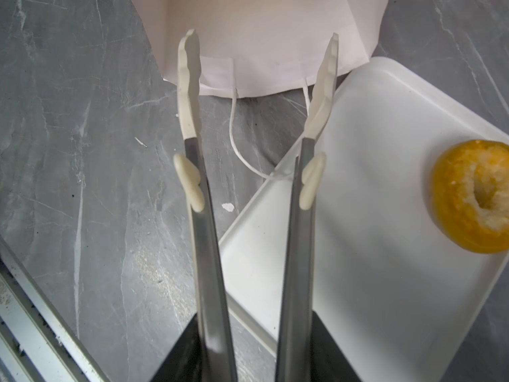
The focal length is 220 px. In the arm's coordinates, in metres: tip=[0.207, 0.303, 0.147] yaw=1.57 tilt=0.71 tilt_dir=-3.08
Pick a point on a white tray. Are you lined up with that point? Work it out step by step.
White tray: at (387, 243)
Going straight down, the gripper lands at: (259, 281)
Error right in the picture ≈ 0.129 m
Error up in the picture ≈ 0.034 m
Picture right, in the arm's axes = (cos(yaw), sin(yaw)) = (cos(1.57), sin(1.57)) = (0.001, 1.000)
Picture up, in the arm's axes = (-sin(yaw), cos(yaw)) = (-1.000, 0.001)
Move = error right × picture right + error up × picture up = 0.129 × (0.001, 1.000) + 0.034 × (-1.000, 0.001) = (-0.034, 0.129) m
Goal = tip + move = (0.207, 0.303) + (-0.034, 0.129) = (0.173, 0.432) m
Distance to move = √((-0.034)² + 0.129²) = 0.133 m
Lined up (within 0.02 m)? 0.133 ≥ 0.02, so no
